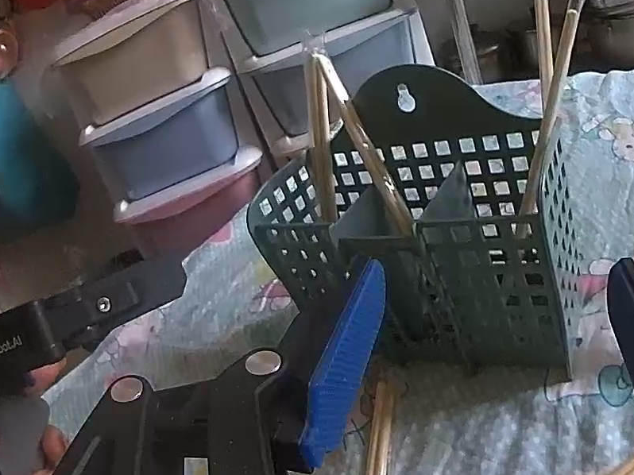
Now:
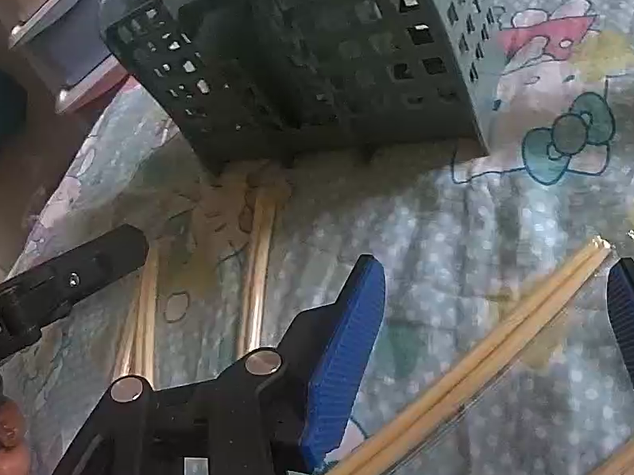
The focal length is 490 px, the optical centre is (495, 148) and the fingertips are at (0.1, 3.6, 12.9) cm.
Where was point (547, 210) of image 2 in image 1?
[615, 424]
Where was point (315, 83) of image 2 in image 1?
[446, 317]
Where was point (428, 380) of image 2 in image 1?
out of view
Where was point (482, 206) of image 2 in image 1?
[568, 419]
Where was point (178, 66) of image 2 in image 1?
[321, 273]
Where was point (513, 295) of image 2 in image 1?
out of view
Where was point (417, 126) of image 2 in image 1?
[519, 355]
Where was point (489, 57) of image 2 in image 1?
[575, 305]
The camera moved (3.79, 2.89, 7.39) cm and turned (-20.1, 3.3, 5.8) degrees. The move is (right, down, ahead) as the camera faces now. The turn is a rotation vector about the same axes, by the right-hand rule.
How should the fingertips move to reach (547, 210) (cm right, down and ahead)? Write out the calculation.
Same point in image 1: (615, 424)
Lens distortion: too large to triangulate
Estimated depth: about 17.1 cm
Right of the camera = (x - centre x) * depth / focal length = (547 - 495) * 17.1 / 490 = 1.8 cm
Down from the camera = (y - centre y) * depth / focal length = (210 - 148) * 17.1 / 490 = 2.2 cm
From the fingertips = (right, down, depth) - fingertips = (1.8, 2.2, 17.1) - (0.1, 3.6, 12.9) = (1.7, -1.4, 4.2) cm
Would closing now pinch that exact spot? no
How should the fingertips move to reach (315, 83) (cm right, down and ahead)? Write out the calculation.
Same point in image 1: (446, 317)
Lens distortion: too large to triangulate
Estimated depth: about 18.9 cm
Right of the camera: about -7.4 cm
Down from the camera: about -2.7 cm
From the fingertips = (right, down, depth) - fingertips = (-7.4, -2.7, 18.9) - (0.1, 3.6, 12.9) = (-7.5, -6.3, 6.0) cm
Would closing now pinch that exact spot? no
